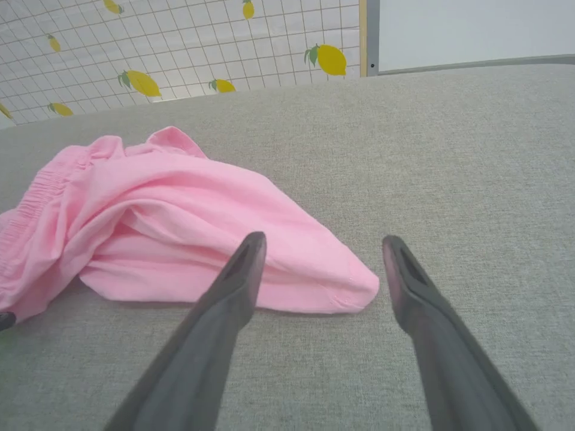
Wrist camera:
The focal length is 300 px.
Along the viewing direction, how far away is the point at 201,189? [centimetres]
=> 19.8 centimetres
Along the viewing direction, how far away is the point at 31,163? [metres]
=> 0.357 metres
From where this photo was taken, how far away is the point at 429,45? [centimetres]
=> 81.9 centimetres
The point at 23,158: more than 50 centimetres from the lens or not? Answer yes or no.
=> no
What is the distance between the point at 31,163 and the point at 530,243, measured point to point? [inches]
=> 19.7 inches
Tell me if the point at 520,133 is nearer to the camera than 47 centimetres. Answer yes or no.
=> yes
